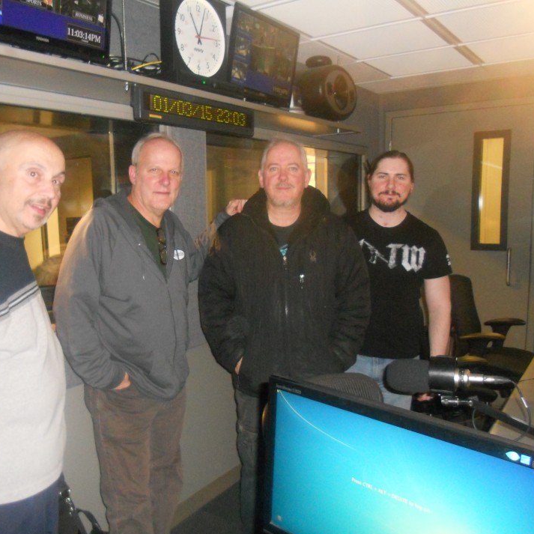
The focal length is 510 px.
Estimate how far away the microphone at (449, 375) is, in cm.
93.6
